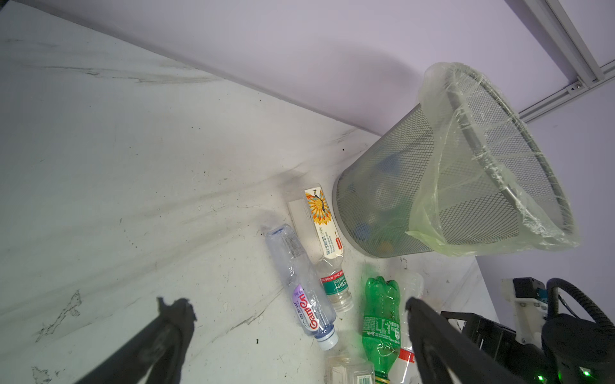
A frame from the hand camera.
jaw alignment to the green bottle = Right 13.4 cm, down 26.2 cm.
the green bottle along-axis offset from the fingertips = 17.4 cm.
